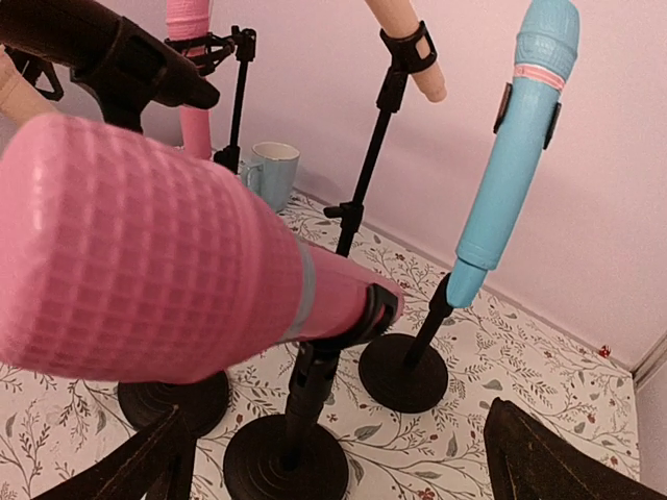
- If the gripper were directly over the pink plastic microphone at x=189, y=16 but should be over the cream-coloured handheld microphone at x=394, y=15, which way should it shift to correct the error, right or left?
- Right.
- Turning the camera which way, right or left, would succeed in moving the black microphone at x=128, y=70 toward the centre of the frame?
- Left.
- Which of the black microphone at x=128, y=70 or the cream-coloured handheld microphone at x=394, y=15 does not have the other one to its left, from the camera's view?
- The black microphone.
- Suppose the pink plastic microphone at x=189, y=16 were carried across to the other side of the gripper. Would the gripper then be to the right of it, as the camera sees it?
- No.
